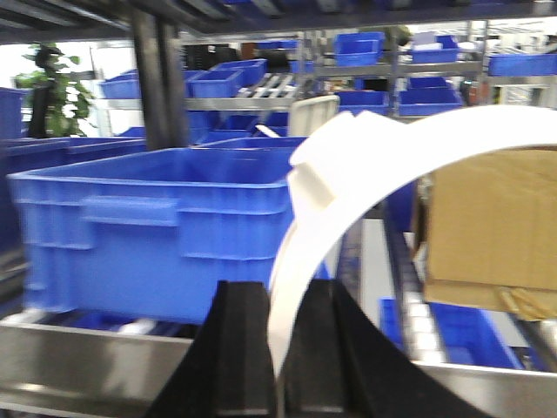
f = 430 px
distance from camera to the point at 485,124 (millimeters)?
~103 millimeters
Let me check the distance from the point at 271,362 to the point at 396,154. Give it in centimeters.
~5.6 centimeters
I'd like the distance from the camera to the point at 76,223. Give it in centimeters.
~45.1 centimeters
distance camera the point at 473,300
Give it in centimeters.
~48.9 centimeters
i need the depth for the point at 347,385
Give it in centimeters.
~8.3 centimeters
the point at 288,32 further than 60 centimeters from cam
yes
